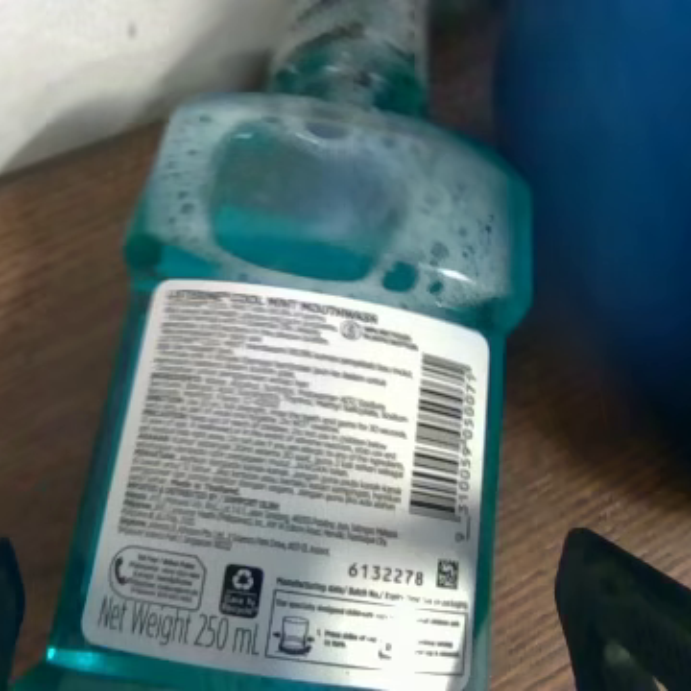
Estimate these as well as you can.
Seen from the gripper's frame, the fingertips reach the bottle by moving 0 centimeters to the left, 5 centimeters up and 2 centimeters forward.
